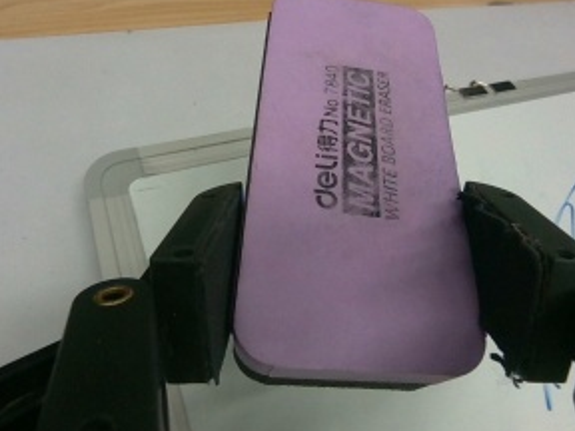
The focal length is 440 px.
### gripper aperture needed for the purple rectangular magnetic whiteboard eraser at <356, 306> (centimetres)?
4.9 cm

